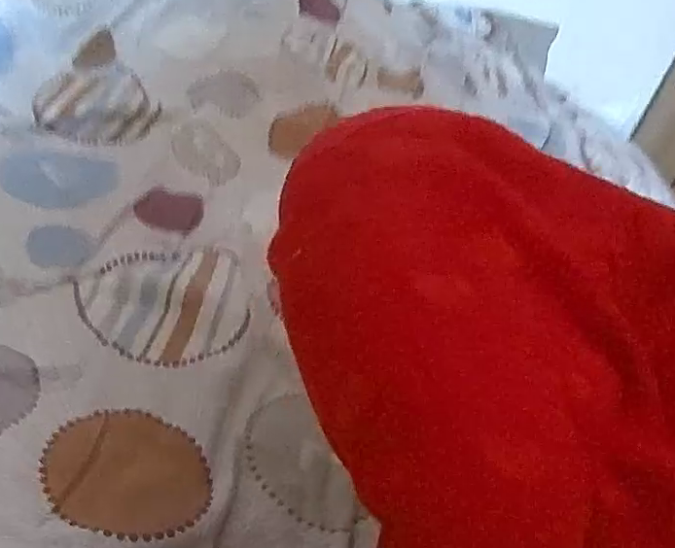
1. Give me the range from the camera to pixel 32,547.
21 cm
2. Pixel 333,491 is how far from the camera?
28 cm
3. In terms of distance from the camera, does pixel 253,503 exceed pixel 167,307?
No
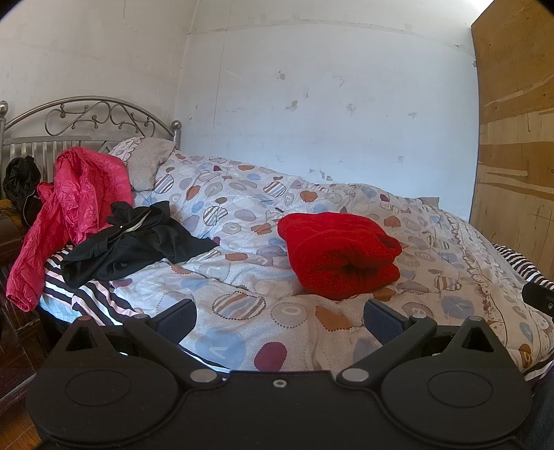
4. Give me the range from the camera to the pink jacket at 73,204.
59 cm
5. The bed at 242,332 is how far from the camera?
31 cm
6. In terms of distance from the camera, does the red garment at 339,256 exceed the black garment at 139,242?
No
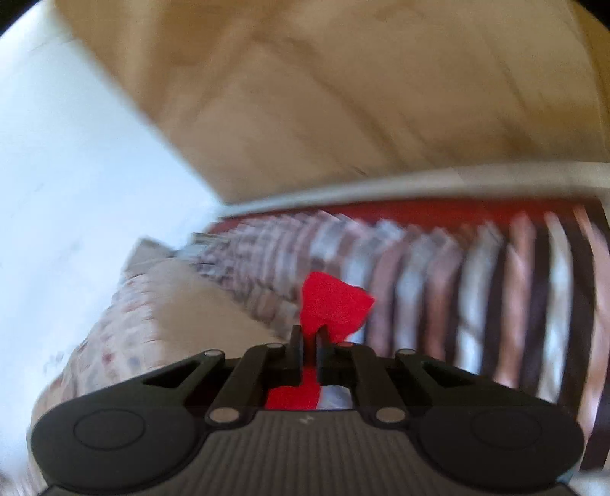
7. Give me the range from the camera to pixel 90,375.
35 cm
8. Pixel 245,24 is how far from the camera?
36 cm
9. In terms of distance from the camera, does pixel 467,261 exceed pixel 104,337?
No
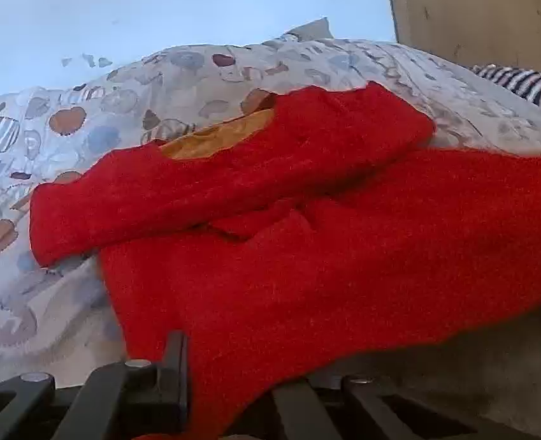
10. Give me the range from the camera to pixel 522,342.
26 cm
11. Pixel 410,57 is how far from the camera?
84 cm
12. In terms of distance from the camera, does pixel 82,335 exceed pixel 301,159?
No
